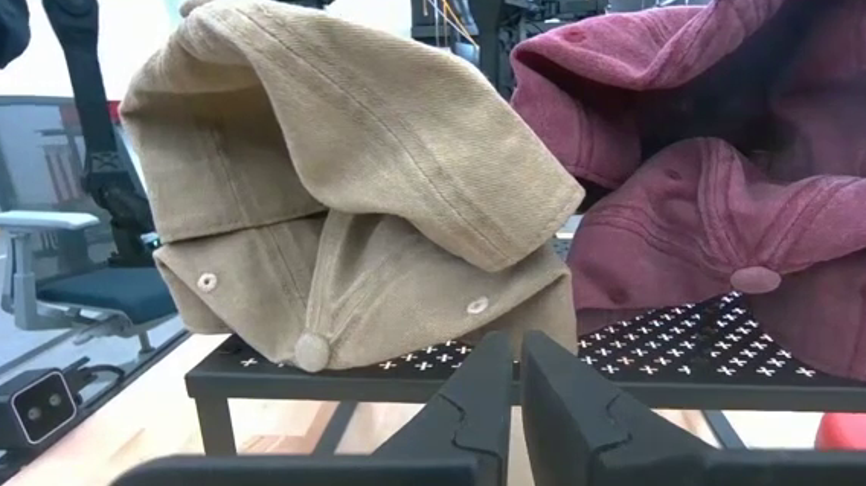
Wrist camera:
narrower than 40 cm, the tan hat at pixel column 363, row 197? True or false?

true

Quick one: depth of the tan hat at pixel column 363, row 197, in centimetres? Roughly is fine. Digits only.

19

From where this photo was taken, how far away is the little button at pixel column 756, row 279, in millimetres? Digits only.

229

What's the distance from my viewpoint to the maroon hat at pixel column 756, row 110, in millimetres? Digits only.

262

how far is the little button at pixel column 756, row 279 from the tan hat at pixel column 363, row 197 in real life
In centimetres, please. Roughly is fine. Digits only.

18

